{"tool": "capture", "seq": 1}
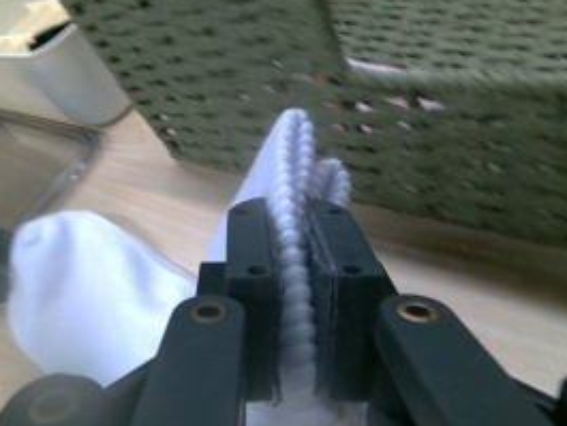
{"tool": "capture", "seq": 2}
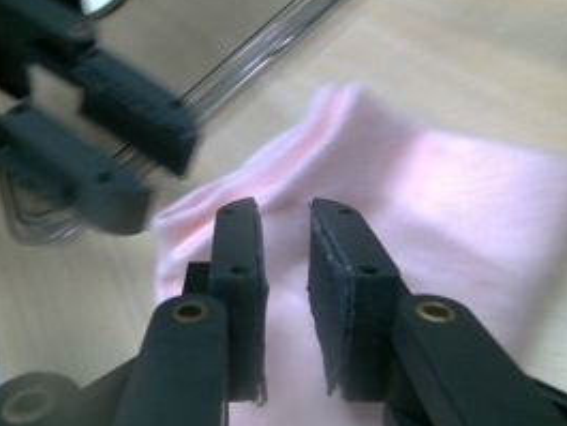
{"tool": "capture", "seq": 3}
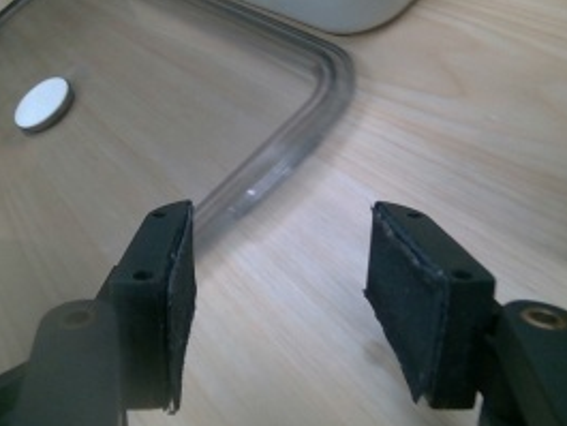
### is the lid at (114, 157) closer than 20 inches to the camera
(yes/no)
yes

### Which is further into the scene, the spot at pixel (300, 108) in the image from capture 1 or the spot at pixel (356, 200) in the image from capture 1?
I'd go with the spot at pixel (356, 200) in the image from capture 1.

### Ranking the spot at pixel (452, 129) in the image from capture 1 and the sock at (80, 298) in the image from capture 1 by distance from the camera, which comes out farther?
The sock at (80, 298) in the image from capture 1, I'd say.

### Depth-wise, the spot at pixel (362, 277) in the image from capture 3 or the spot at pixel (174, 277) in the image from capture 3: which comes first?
The spot at pixel (174, 277) in the image from capture 3, I think.

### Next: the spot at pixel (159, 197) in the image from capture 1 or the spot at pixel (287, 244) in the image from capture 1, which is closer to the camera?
The spot at pixel (287, 244) in the image from capture 1 is the nearer one.

